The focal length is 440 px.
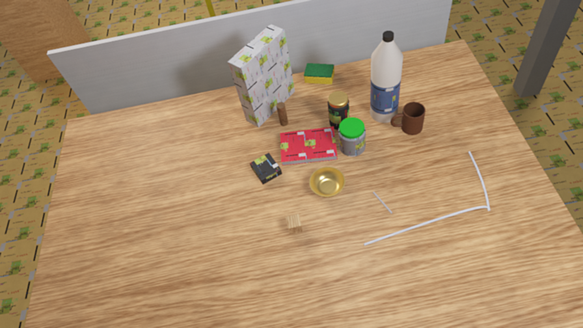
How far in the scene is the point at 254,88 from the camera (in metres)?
1.344

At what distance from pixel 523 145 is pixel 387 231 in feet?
1.611

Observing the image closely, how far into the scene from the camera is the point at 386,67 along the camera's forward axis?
3.996 ft

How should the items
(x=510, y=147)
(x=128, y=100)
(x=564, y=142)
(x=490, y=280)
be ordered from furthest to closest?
(x=564, y=142)
(x=128, y=100)
(x=510, y=147)
(x=490, y=280)

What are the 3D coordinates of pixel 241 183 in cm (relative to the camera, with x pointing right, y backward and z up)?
(-15.3, -133.9, -6.0)

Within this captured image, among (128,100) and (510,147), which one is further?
(128,100)

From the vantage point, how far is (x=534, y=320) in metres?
1.011

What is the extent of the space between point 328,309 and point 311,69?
819 millimetres

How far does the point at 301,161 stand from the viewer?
52.97 inches

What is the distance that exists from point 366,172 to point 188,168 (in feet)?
1.826

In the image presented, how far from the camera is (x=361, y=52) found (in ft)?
5.830

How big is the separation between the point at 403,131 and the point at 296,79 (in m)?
0.435

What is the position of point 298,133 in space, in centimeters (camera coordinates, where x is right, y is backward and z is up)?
(2.2, -139.9, 9.6)

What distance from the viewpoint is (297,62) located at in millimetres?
1771

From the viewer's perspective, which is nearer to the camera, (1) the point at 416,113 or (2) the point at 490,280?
(2) the point at 490,280

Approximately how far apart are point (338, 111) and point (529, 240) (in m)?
0.619

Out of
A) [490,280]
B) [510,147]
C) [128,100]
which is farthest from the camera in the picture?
[128,100]

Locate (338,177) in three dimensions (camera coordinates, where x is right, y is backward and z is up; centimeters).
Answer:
(13.8, -128.9, -4.1)

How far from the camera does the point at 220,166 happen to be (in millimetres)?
1387

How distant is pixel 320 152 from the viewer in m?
1.344

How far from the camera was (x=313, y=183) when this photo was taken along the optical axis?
1288 mm

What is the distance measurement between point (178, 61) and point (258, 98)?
0.476 m
